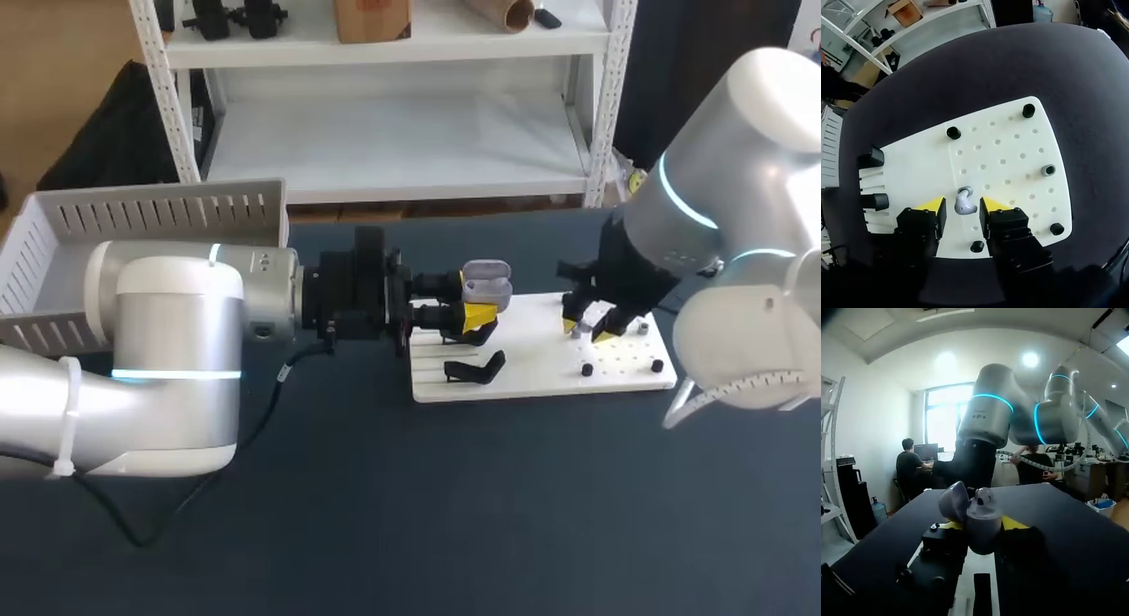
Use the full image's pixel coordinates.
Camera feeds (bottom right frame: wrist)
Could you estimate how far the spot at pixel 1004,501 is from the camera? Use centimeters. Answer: 48.3 cm.
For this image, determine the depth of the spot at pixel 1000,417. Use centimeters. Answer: 22.4 cm.
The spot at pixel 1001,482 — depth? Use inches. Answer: 94.0 in.
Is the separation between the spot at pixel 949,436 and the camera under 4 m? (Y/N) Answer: Y.
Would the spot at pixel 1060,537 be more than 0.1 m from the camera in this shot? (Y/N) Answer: Y.
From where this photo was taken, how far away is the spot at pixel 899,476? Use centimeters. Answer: 181.5 cm.
